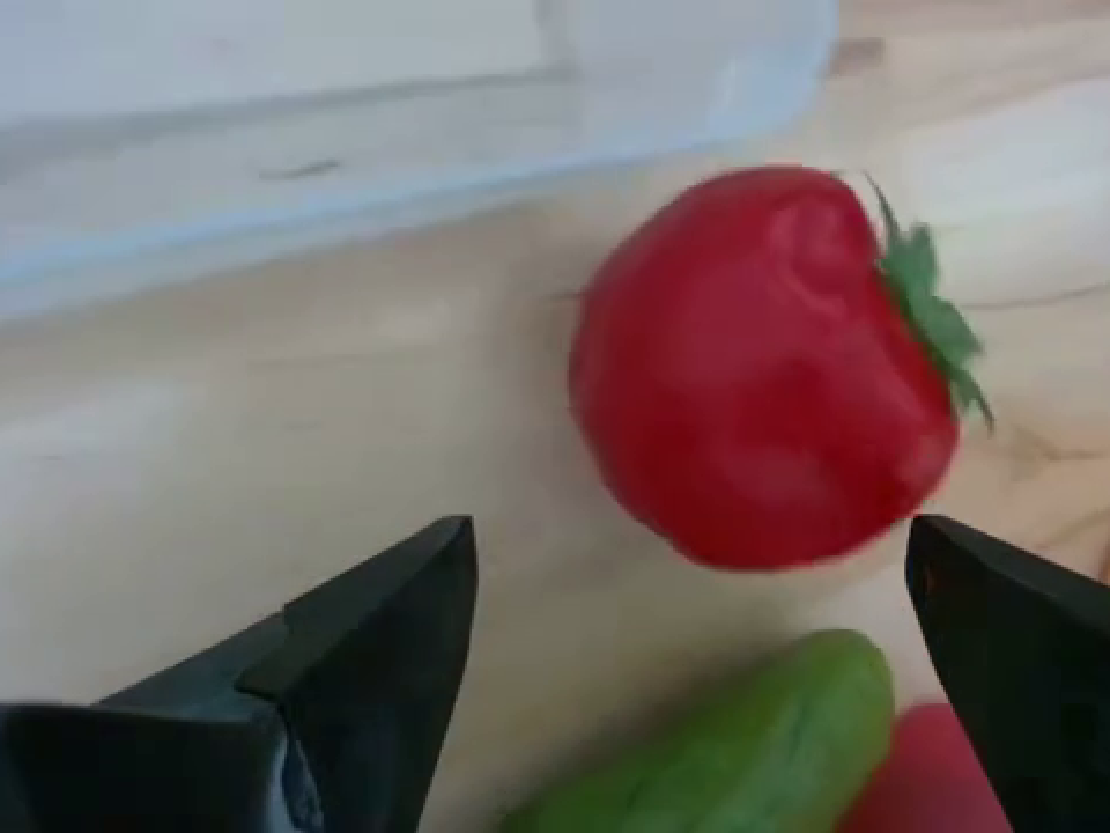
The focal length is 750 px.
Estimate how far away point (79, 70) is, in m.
0.12
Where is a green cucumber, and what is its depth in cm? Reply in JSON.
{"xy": [745, 753], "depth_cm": 14.3}
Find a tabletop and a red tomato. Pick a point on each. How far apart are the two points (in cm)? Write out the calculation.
Tabletop: pixel (156, 463), depth ≈ 12.6 cm
Red tomato: pixel (768, 359), depth ≈ 10.9 cm
Difference in the image plane ≈ 10.2 cm
Depth difference = 12.6 - 10.9 = 1.7 cm
Distance = √(difference in the image plane² + depth difference²) = √(10.2² + 1.7²) = 10.3 cm
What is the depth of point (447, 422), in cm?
14.7
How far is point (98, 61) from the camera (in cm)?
11.9
